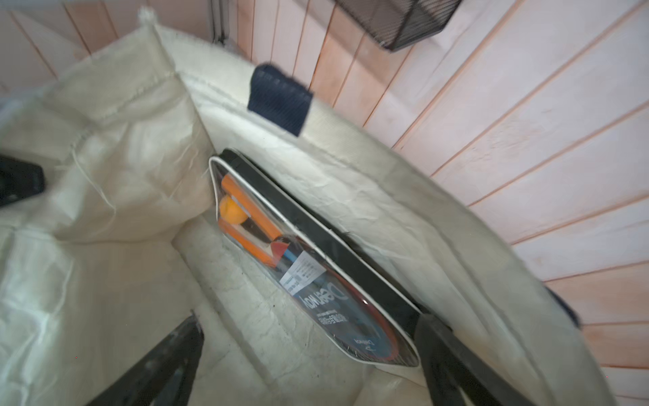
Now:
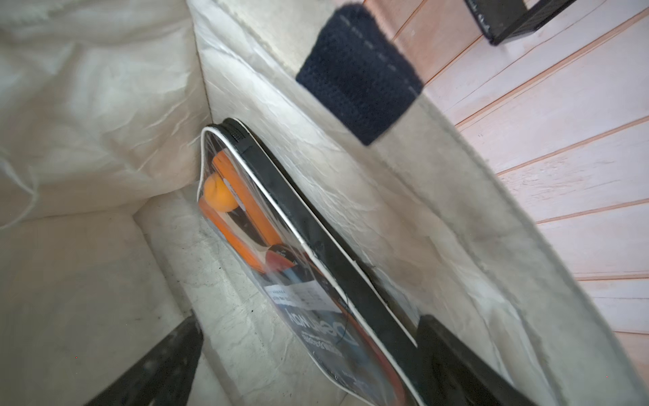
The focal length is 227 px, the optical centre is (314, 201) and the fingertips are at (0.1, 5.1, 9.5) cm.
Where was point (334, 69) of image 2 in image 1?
[264, 98]
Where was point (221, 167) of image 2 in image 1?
[228, 188]
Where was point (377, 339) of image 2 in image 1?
[356, 284]
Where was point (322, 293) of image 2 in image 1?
[311, 260]
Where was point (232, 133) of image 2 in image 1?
[227, 157]
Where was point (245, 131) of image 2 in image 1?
[237, 154]
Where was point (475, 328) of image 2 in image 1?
[424, 257]
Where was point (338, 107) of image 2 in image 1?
[274, 118]
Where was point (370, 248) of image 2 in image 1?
[340, 217]
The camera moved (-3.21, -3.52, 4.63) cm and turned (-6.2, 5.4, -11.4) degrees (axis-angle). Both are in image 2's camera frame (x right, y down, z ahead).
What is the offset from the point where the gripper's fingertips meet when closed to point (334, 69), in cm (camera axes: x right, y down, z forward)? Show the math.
Same point in image 1: (264, 98)
Lens distortion: small
Corrected for the turn = (264, 98) rotated by (6.2, -5.4, 11.4) degrees = (263, 53)
Shift in x = 263 - 334 = -71 px
Pixels from centre = 263 - 314 = -51 px
Depth = (focal length * move right - pixels from centre * move ahead) / shift = (227 * (-3.21) - (-51) * 4.63) / (-71) = (-728.67 - (-236.13)) / (-71) = -492.54 / (-71) = 6.9 cm
Right of the camera: about 0.6 cm
Down from the camera: about -3.7 cm
Offset = (right, down, depth) - fingertips = (0.6, -3.7, 6.9) - (0.1, 5.1, 9.5) = (0.5, -8.8, -2.6) cm
Between the fingers? no
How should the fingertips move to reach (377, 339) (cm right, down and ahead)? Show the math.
Same point in image 1: (356, 284)
Lens distortion: small
Corrected for the turn = (356, 284) rotated by (6.2, -5.4, 11.4) degrees = (319, 261)
Shift in y = 261 - 339 = -78 px
Pixels from centre = 261 - 201 = 60 px
Depth = (focal length * move down - pixels from centre * move ahead) / shift = (227 * (-3.52) - 60 * 4.63) / (-78) = (-799.04 - 277.8) / (-78) = -1076.84 / (-78) = 13.8 cm
Right of the camera: about 3.9 cm
Down from the camera: about 7.8 cm
Offset = (right, down, depth) - fingertips = (3.9, 7.8, 13.8) - (0.1, 5.1, 9.5) = (3.8, 2.7, 4.3) cm
Between the fingers? no
